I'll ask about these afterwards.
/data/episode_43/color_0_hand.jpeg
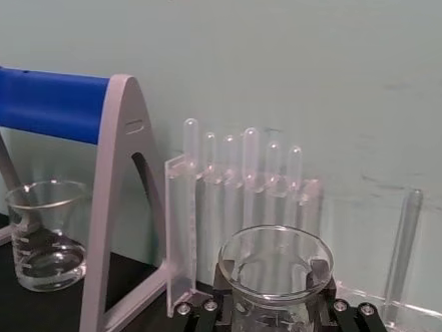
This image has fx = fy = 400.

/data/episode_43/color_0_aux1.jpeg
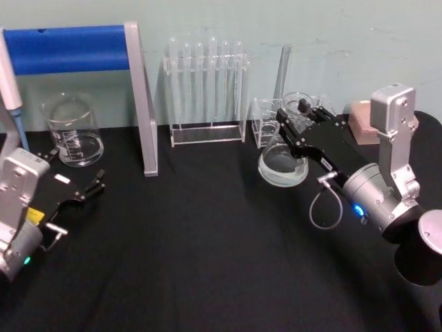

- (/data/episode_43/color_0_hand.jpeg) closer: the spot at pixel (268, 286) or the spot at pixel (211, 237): the spot at pixel (268, 286)
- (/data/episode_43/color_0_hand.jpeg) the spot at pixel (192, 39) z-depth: 0.440 m
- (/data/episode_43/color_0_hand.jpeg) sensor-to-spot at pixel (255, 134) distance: 0.365 m
